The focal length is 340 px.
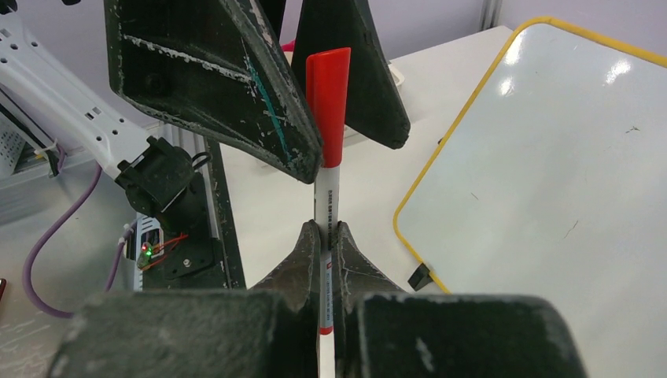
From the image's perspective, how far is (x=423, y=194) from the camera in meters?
0.407

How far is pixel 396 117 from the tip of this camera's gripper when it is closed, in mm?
58

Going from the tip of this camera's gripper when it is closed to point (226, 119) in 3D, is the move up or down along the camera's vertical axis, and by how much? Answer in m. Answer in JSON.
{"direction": "up", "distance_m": 0.042}

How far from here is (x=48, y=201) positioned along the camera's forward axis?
0.617 meters

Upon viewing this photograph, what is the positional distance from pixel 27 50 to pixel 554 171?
1.783 feet

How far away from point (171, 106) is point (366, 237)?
1.245ft

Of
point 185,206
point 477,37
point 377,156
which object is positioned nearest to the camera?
point 185,206

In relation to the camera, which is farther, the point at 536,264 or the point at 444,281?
the point at 444,281

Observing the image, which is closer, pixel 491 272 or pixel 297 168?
pixel 297 168

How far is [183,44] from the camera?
0.119m

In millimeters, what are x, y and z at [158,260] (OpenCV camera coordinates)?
(-250, 101, 488)

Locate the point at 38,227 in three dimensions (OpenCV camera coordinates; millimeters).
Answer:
(-505, 63, 579)

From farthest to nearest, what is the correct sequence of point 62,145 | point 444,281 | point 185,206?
point 62,145
point 185,206
point 444,281

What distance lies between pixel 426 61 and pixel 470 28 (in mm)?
213

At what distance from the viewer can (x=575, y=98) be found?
28.9 cm

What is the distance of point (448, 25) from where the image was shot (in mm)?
820

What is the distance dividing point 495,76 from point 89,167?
0.725 meters

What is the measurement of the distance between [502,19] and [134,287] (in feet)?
3.058

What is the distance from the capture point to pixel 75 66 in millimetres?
609

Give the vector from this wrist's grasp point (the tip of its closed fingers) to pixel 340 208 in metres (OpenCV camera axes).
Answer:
(0.014, 0.011, 0.368)

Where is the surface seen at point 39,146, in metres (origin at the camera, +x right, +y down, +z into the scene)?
(-0.565, -0.084, 0.651)

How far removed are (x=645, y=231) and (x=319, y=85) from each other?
285mm

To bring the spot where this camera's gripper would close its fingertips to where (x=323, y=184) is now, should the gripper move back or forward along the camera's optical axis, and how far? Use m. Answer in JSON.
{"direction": "back", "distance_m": 0.021}

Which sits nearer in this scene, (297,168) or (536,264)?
(297,168)

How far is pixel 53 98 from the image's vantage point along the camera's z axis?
0.371 meters

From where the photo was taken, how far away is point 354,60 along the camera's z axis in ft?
0.505

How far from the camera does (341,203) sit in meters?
0.520
